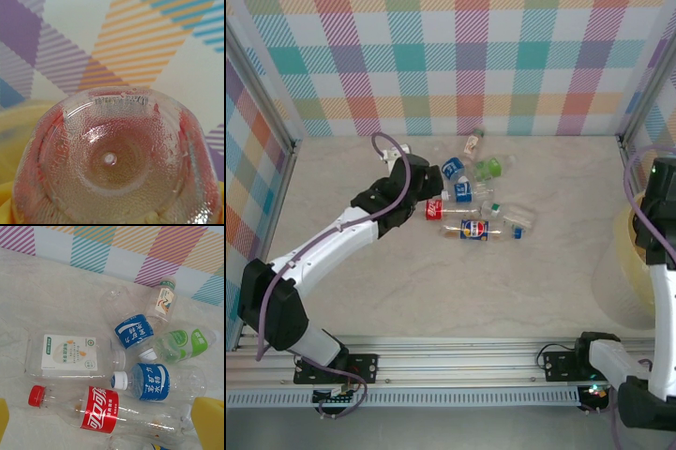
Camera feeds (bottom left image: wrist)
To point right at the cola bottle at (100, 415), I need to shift 0.002 meters right and 0.131 meters down.
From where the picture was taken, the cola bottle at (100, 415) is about 0.249 meters away.
